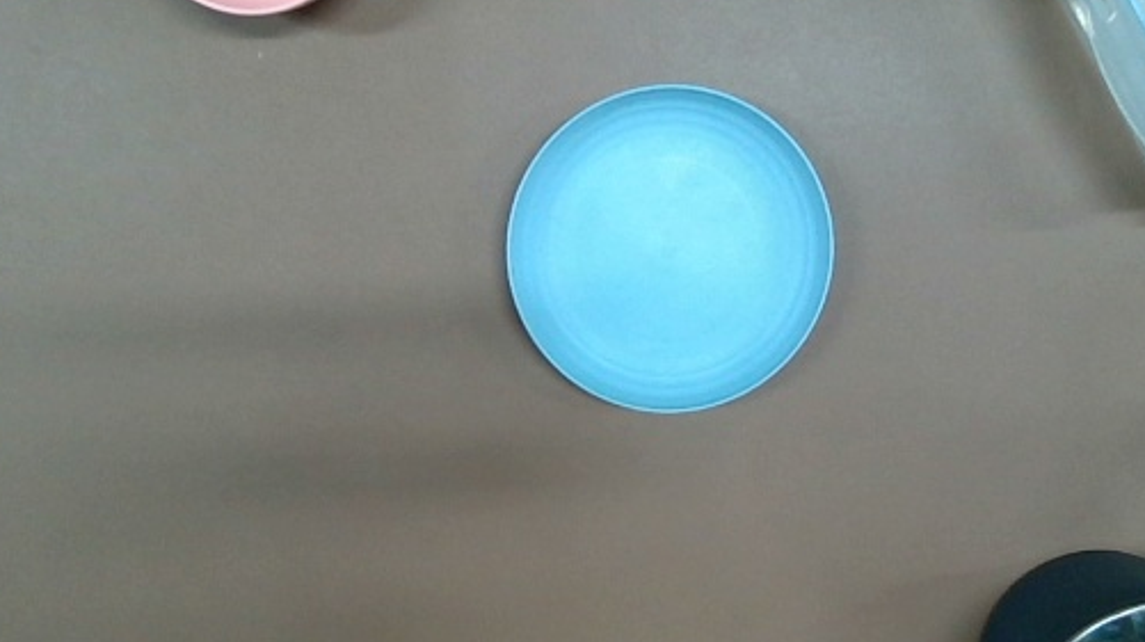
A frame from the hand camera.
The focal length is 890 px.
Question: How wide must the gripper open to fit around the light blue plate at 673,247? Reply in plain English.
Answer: Somewhere near 20.4 centimeters.

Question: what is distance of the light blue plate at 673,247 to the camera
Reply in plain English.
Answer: Close to 55.6 centimeters.

